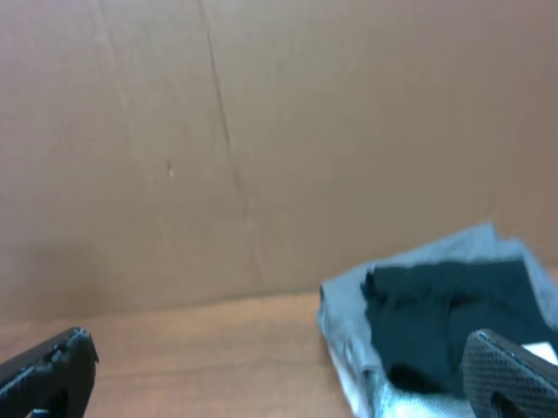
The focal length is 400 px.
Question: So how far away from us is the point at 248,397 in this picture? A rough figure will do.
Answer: 49 centimetres

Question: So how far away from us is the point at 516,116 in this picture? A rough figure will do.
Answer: 57 centimetres

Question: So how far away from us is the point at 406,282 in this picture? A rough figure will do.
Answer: 47 centimetres

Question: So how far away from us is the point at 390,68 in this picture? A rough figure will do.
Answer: 55 centimetres

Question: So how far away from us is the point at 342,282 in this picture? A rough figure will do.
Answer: 52 centimetres

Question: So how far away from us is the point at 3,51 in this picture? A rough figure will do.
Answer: 55 centimetres

